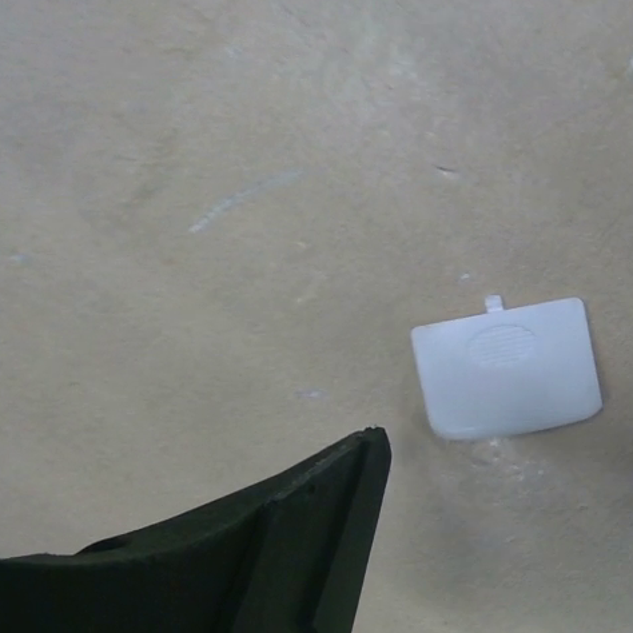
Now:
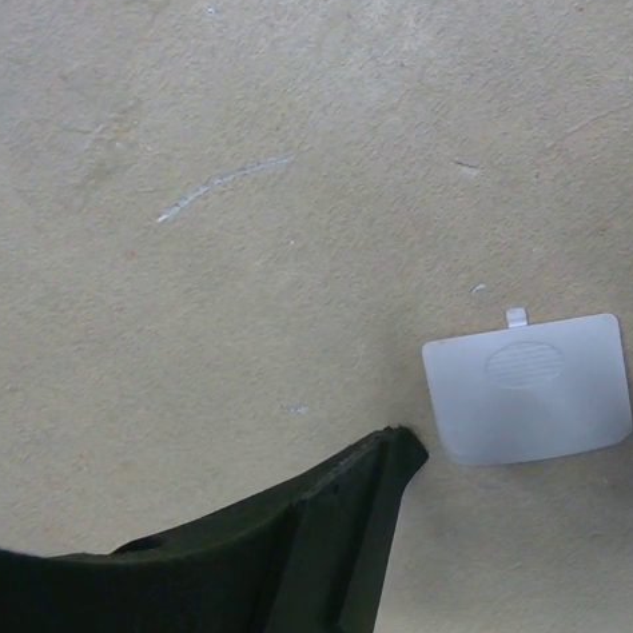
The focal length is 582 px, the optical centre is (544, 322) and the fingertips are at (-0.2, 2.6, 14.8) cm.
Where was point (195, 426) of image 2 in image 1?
[222, 412]
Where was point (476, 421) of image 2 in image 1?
[460, 398]
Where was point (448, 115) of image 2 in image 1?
[429, 128]
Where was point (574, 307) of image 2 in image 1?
[548, 292]
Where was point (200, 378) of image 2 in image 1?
[226, 368]
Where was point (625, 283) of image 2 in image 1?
[593, 268]
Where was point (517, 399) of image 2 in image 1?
[496, 378]
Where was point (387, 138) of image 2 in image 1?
[379, 150]
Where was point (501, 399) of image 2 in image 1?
[482, 378]
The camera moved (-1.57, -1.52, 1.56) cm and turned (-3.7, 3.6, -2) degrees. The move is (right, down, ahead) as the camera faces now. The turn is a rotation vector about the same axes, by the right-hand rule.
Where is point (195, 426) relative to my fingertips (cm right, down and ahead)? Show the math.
Same point in image 1: (222, 412)
Lens distortion: small
Corrected for the turn = (222, 412) rotated by (3.7, -3.6, 2) degrees = (173, 364)
Parallax in y = 364 − 426 = -62 px
Pixels from centre = 364 − 322 = 42 px
Depth = (focal length × move down − pixels from centre × move ahead) / parallax = (582 × (-1.52) − 42 × 1.56) / (-62) = (-884.64 − 65.52) / (-62) = -950.16 / (-62) = 15.3 cm
Right of the camera = (x − centre x) × depth / focal length = (195 − 544) × 15.3 / 582 = -9.2 cm
Down from the camera = (y − centre y) × depth / focal length = (426 − 322) × 15.3 / 582 = 2.7 cm
Offset = (right, down, depth) − fingertips = (-9.2, 2.7, 15.3) − (-0.2, 2.6, 14.8) = (-9.0, 0.1, 0.5) cm
Is that point where the fingertips would close? no
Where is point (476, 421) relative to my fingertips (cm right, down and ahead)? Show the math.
Same point in image 1: (460, 398)
Lens distortion: small
Corrected for the turn = (460, 398) rotated by (3.7, -3.6, 2) degrees = (421, 357)
Parallax in y = 357 − 421 = -64 px
Pixels from centre = 357 − 322 = 35 px
Depth = (focal length × move down − pixels from centre × move ahead) / parallax = (582 × (-1.52) − 35 × 1.56) / (-64) = (-884.64 − 54.6) / (-64) = -939.24 / (-64) = 14.7 cm
Right of the camera = (x − centre x) × depth / focal length = (476 − 544) × 14.7 / 582 = -1.7 cm
Down from the camera = (y − centre y) × depth / focal length = (421 − 322) × 14.7 / 582 = 2.5 cm
Offset = (right, down, depth) − fingertips = (-1.7, 2.5, 14.7) − (-0.2, 2.6, 14.8) = (-1.5, -0.1, -0.1) cm
Is that point where the fingertips would close? yes
